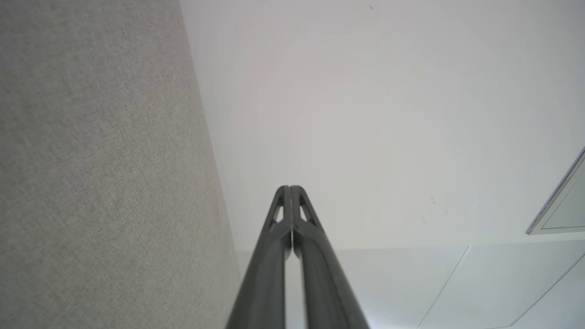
[request] By how much does the camera's distance to the surface at (156, 266) exceed its distance to the surface at (118, 243) in cm?
[reply] 4.3 cm
[request] Depth estimate for the surface at (493, 142), please. Give it in cm.
[reply] 54.7 cm
[request] Of the surface at (354, 252) and the surface at (472, 213), which one is farther from the camera?
[reply] the surface at (354, 252)
[request] Can you tell if the surface at (179, 162) is closer to the camera than the surface at (459, 81)? Return a boolean.
[reply] true
[request] Give the 3D distance separating the surface at (354, 252) and the surface at (472, 213). Give it in cm.
[reply] 41.3 cm
